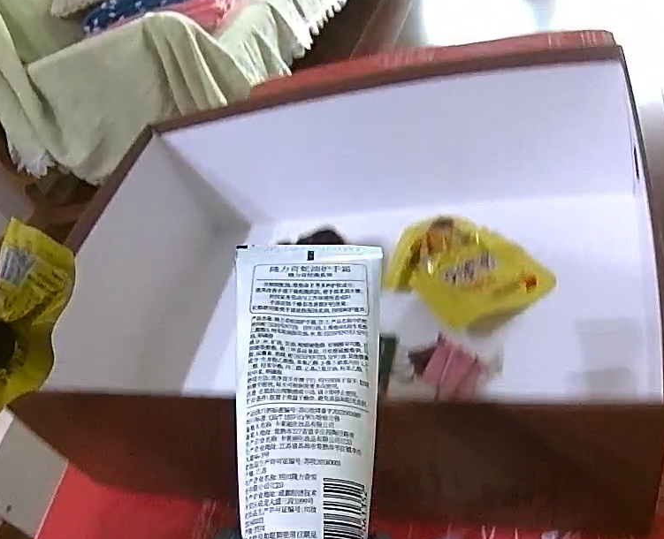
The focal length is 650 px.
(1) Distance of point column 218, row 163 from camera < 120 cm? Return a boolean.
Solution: true
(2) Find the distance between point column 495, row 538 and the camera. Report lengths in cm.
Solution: 29.5 cm
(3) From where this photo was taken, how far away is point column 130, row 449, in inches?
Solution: 13.1 in
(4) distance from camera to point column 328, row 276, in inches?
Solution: 4.7 in
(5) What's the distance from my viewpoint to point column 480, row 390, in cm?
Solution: 35.7 cm
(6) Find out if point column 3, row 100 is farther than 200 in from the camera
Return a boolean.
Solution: false
